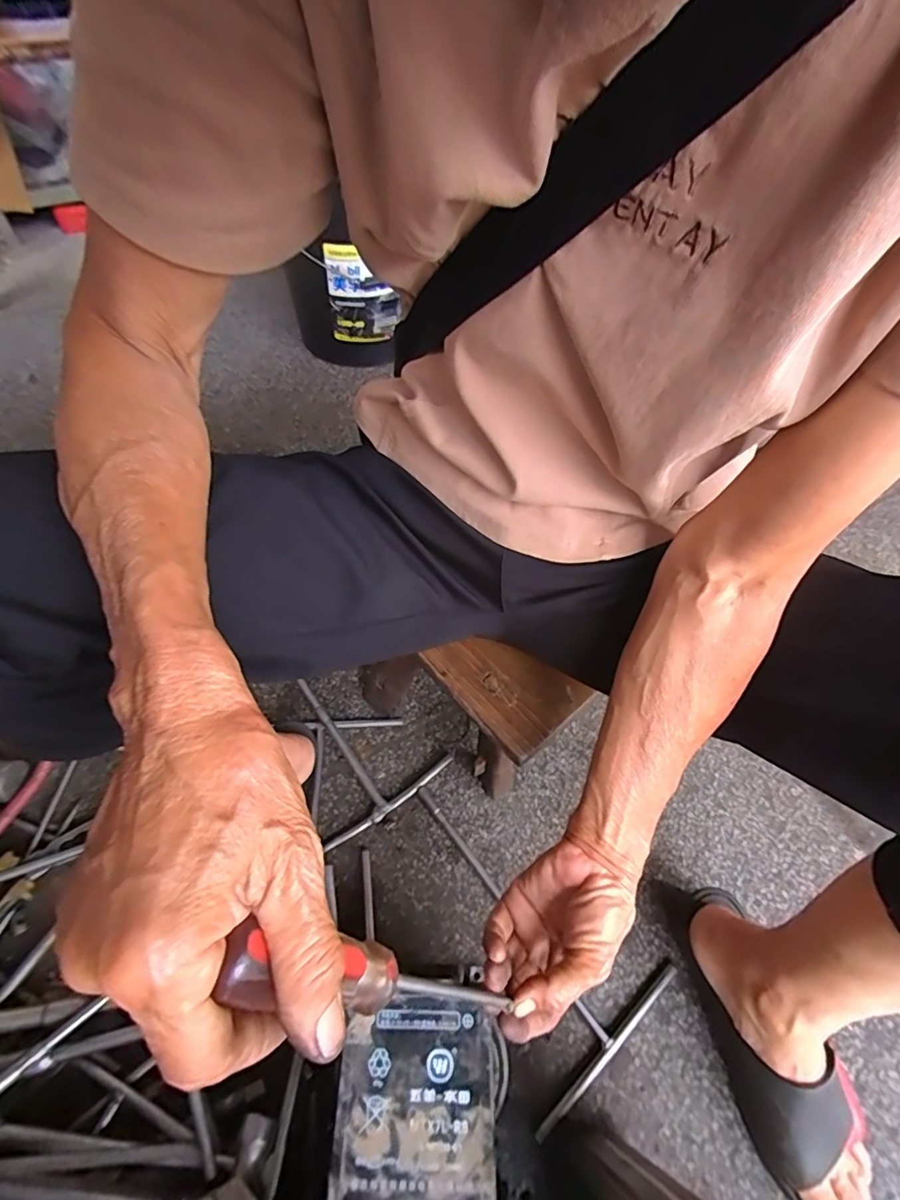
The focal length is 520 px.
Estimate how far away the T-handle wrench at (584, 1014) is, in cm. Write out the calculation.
Edges: (423, 789), (542, 1142)
Real span across the view ≈ 38.1 cm
Span in the image = √((542 − 423)² + (1142 − 789)²) = 373 px
Distance from the camera = focal length × real span ÷ span in the image = 520 × 38.1 ÷ 373 = 53.1 cm
